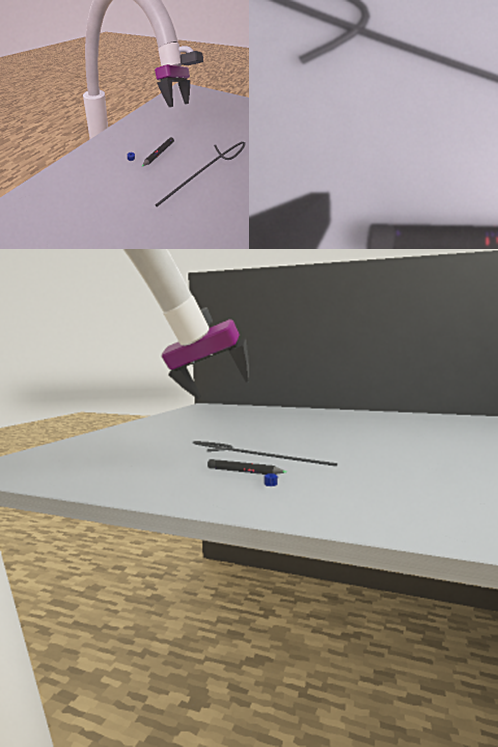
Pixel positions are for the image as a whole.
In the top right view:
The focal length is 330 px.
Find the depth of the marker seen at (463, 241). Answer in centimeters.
20.6
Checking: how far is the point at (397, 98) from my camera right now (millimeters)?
236
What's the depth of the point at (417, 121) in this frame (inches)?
9.2
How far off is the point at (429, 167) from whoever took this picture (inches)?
9.0
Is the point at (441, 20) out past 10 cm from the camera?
yep
